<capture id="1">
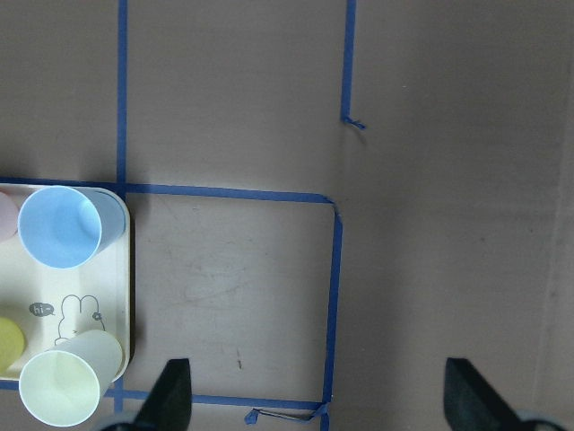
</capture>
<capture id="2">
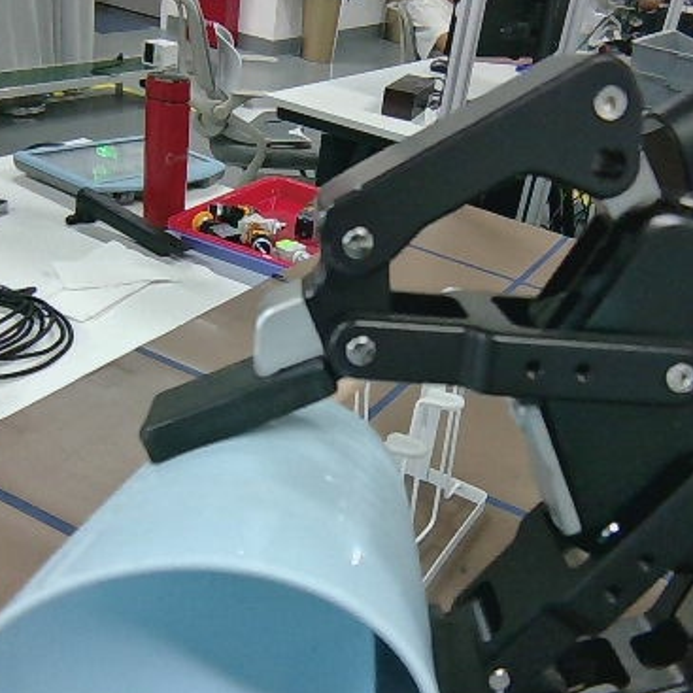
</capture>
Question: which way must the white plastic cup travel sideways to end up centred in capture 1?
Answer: right

